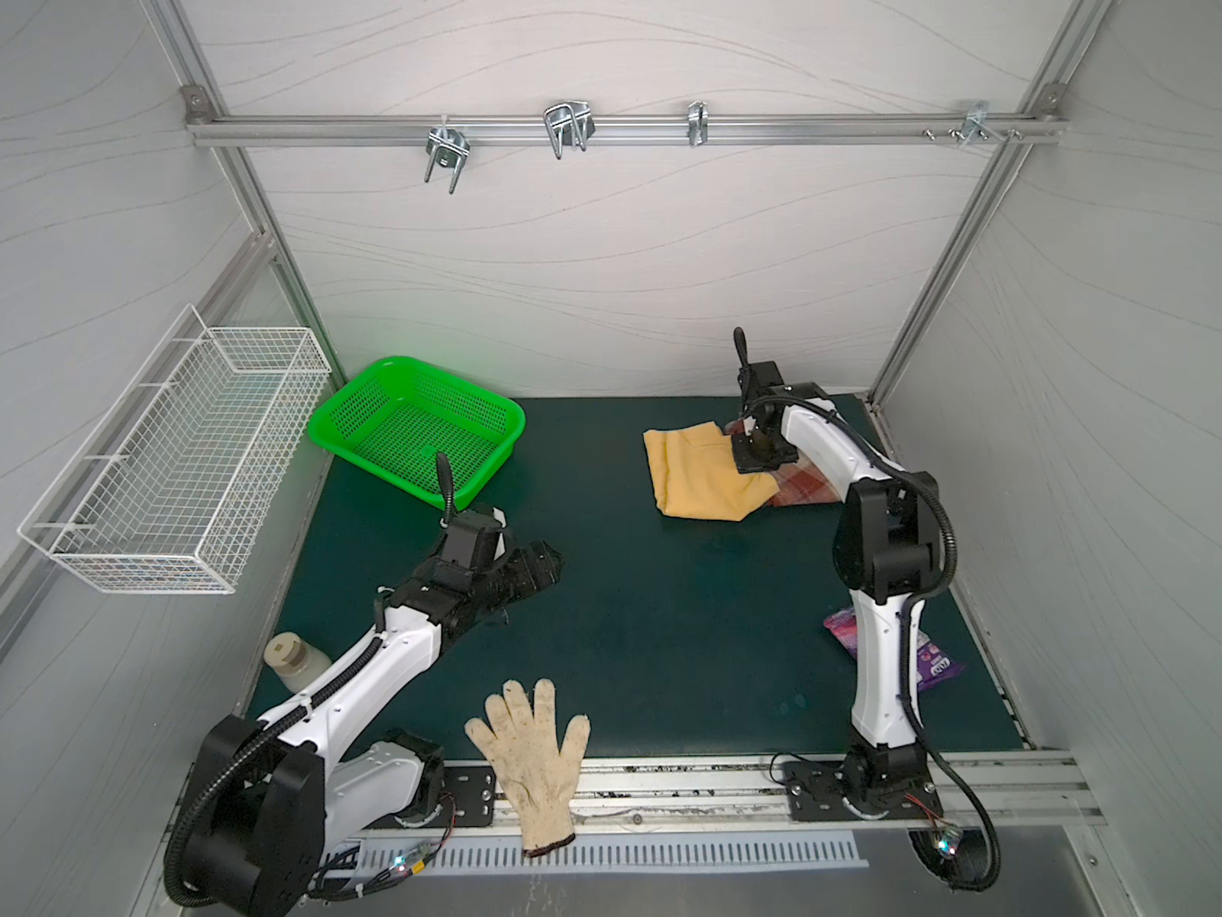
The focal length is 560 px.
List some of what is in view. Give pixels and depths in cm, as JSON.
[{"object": "white knit work glove", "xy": [538, 770], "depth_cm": 76.7}, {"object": "aluminium cross rail", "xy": [202, 130], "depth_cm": 78.5}, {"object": "white wire basket", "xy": [157, 493], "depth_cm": 68.3}]
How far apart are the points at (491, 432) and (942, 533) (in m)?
0.844
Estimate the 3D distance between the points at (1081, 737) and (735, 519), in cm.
55.9
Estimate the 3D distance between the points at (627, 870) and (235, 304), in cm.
95.5
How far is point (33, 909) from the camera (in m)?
0.555
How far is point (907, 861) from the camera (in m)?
0.714
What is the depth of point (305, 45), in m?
0.770
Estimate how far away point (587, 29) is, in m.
0.746
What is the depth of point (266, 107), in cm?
82.2
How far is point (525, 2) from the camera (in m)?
0.716
